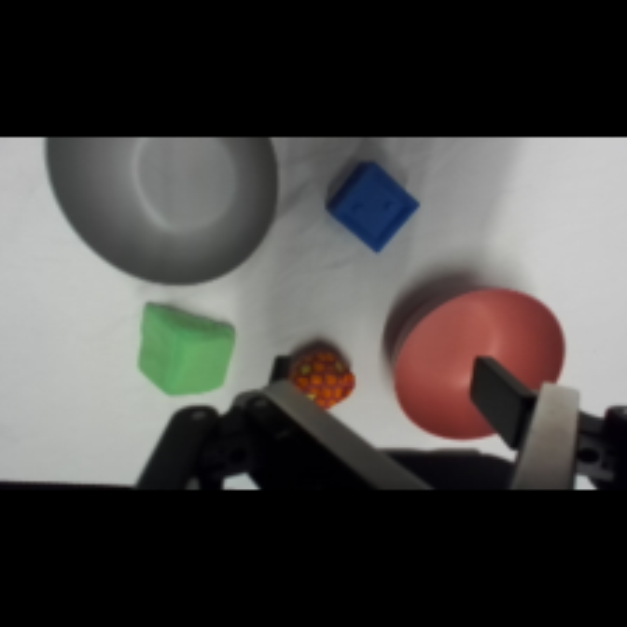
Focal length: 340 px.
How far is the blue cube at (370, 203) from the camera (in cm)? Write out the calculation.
Real span: about 5.1 cm
Edges: (350, 227), (390, 181)
Span in the image = sqrt((390 - 350)^2 + (227 - 181)^2) = 61 px
Distance from the camera = focal length * real span / span in the image = 340 * 5.1 / 61 = 28.4 cm
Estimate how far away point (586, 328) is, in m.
0.406
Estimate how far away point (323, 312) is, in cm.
37.9
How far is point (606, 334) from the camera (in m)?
0.411
